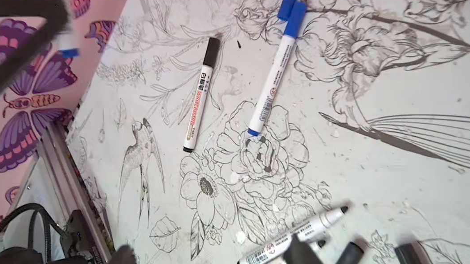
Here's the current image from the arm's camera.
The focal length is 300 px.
Switching this landscape shot to portrait by rotating it 90 degrees to the left, is the blue-capped pen @ (275, 75) above or below the black-capped pen @ (201, 94)? above
Put a dot at the midpoint of the blue-capped pen @ (275, 75) and the black-capped pen @ (201, 94): is the blue-capped pen @ (275, 75) to the dot's left or right? right
